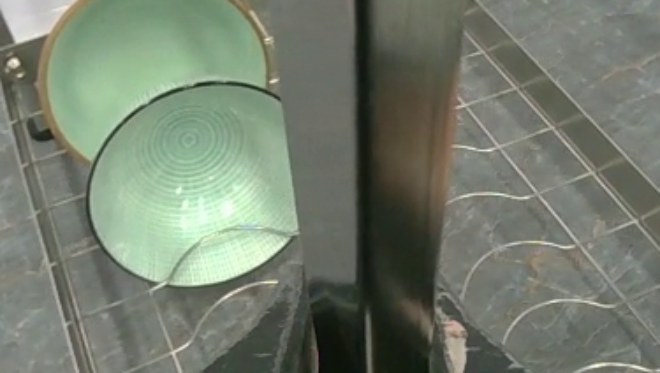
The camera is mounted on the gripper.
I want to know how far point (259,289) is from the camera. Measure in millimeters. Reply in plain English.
In this image, the depth of point (259,289) is roughly 434 millimeters.

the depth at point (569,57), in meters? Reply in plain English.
Point (569,57) is at a depth of 0.545 meters.

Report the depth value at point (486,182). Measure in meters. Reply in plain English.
Point (486,182) has a depth from the camera of 0.473 meters.

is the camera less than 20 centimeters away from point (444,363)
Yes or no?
yes

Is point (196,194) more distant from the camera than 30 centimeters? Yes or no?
yes

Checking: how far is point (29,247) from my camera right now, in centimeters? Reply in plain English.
Point (29,247) is at a depth of 46.2 centimeters.

